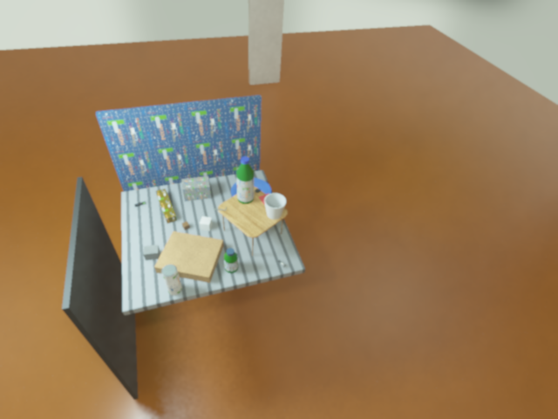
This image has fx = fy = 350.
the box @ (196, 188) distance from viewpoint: 1.6 m
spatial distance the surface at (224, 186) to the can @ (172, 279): 0.6 m
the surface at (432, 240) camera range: 2.7 m
